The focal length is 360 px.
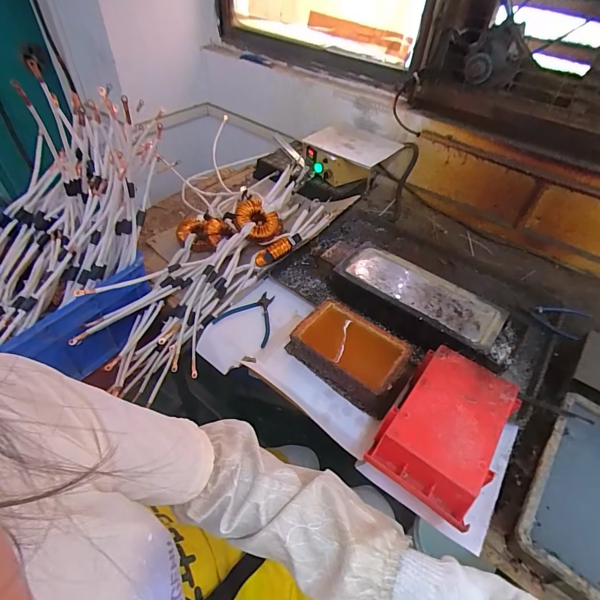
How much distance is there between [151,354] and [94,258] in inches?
9.39

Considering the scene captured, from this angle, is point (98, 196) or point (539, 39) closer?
point (98, 196)

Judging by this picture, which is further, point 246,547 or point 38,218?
point 38,218

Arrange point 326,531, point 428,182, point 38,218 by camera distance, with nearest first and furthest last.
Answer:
point 326,531
point 38,218
point 428,182

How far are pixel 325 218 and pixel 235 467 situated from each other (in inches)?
28.42

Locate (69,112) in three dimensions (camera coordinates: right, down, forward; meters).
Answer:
(-0.460, -0.373, 0.719)

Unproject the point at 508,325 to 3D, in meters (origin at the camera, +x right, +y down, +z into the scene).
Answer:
(0.415, 0.051, 0.716)

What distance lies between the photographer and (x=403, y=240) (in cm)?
100.0

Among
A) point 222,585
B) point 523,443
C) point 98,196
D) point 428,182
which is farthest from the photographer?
point 428,182

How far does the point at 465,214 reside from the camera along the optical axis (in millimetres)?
1095

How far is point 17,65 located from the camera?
0.667 m

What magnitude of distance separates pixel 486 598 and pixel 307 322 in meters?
0.475

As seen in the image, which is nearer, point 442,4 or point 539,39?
point 442,4

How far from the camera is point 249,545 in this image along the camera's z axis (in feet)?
1.200

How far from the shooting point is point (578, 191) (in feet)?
2.992

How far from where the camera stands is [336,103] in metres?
1.195

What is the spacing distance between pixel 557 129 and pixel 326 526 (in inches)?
40.24

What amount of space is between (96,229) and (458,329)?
0.776 meters

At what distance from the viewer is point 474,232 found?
1.063 m

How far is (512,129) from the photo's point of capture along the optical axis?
0.942 m

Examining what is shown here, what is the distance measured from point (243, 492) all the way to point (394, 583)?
0.157 meters

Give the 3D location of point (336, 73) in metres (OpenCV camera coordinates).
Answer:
(0.122, -0.758, 1.206)

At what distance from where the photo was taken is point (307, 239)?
906 millimetres
